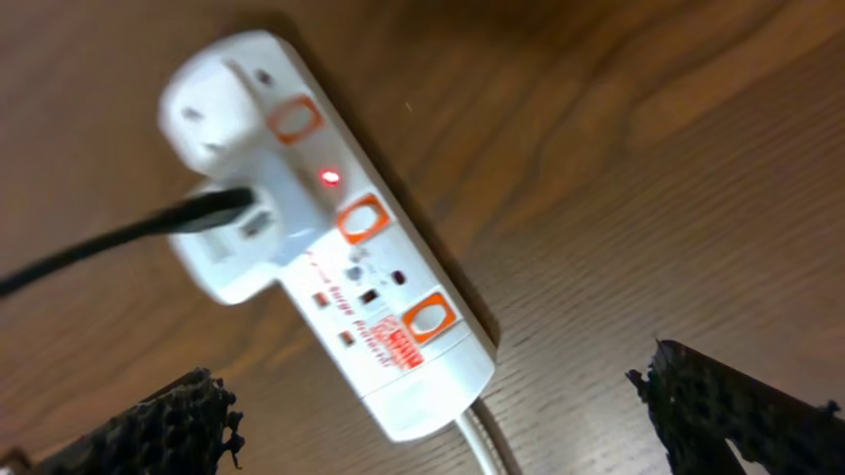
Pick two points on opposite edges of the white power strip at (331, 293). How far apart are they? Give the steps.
Physical span ≈ 20.2 cm
Endpoints: (180, 70), (427, 434)
Span in pixels = √((427 - 180)² + (434 - 70)²) = 440 px
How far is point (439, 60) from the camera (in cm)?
19.4
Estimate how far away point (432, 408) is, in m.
0.195
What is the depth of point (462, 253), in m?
0.207
